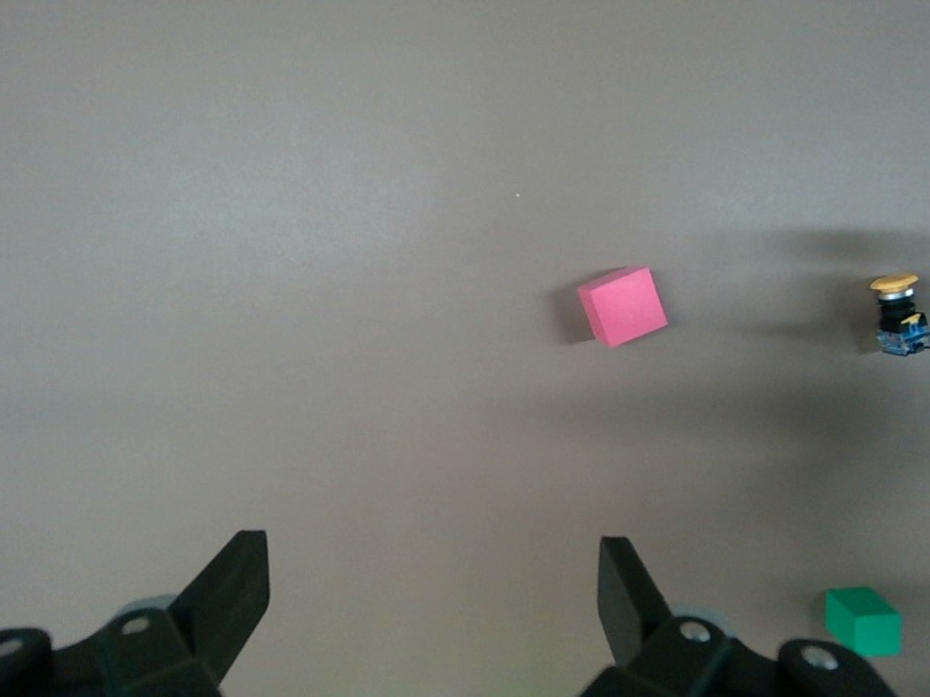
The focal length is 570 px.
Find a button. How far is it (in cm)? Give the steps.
Pixel: (898, 312)
Endpoints: (896, 276), (905, 354)
Apparent size = √((905 − 896)² + (354 − 276)²) = 79 px
True size ≈ 8.1 cm
Depth = focal length × true size ÷ apparent size = 570 × 8.1 ÷ 79 = 58.4 cm
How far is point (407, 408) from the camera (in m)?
0.609
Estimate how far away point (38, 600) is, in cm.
65.0
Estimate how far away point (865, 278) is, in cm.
58.8
